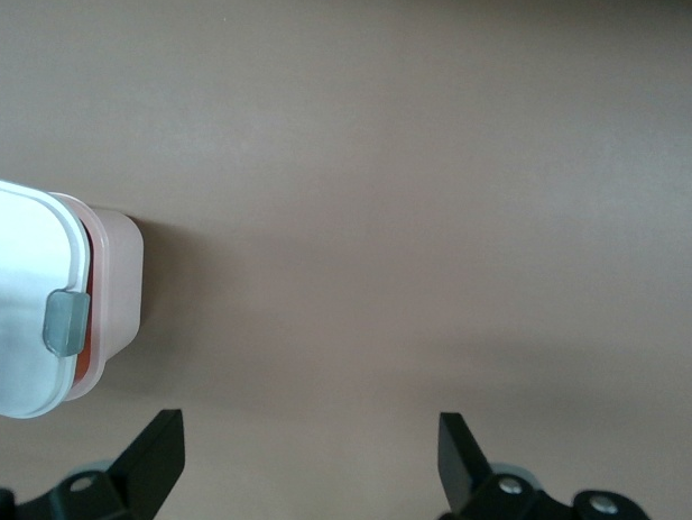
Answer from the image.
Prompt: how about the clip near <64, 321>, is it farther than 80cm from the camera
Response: nope

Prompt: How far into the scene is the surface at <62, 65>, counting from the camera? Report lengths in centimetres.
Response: Looks like 58.3cm.

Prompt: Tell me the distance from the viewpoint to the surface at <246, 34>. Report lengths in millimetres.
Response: It's 567mm away.

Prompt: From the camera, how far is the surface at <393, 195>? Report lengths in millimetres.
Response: Approximately 582mm.

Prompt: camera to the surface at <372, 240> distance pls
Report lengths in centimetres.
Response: Looks like 59.0cm.

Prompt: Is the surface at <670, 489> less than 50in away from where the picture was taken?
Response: yep

